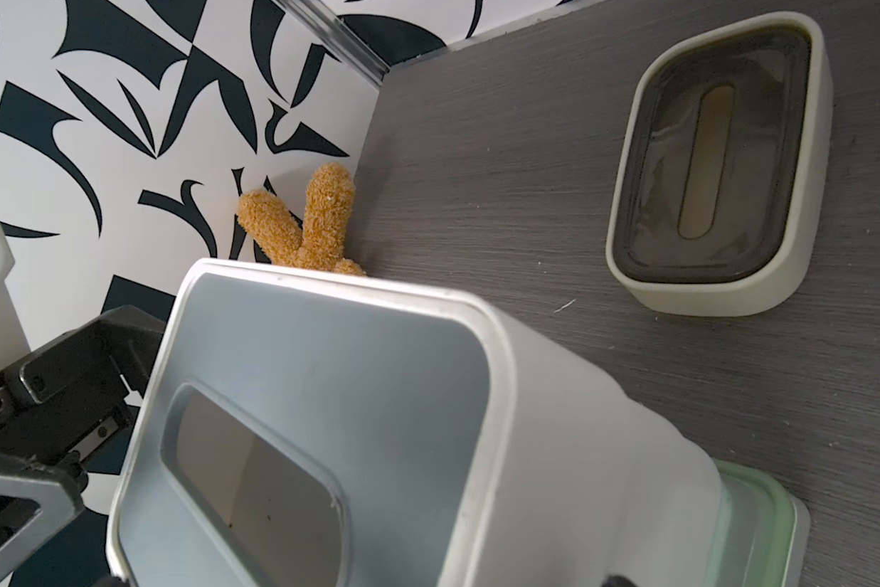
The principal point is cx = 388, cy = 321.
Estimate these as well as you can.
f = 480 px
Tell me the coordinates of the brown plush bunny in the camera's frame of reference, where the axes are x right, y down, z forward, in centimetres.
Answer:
[-9.2, -10.9, 70.1]
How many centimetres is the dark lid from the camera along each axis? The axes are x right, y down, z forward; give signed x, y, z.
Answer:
[25.2, -11.5, 35.2]
